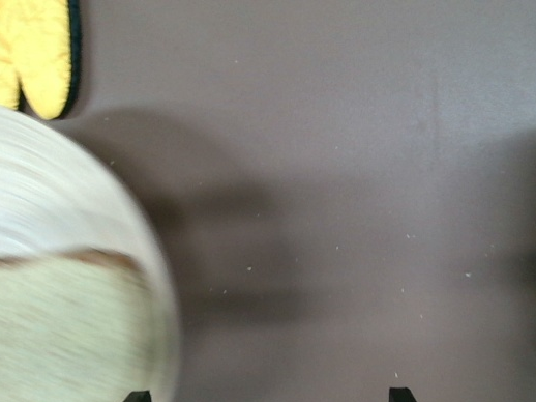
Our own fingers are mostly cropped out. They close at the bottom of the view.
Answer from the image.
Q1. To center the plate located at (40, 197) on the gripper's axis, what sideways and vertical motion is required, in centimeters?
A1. Slide 18.2 centimeters to the left and 8.3 centimeters up.

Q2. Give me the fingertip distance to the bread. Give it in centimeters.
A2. Looks like 22.5 centimeters.

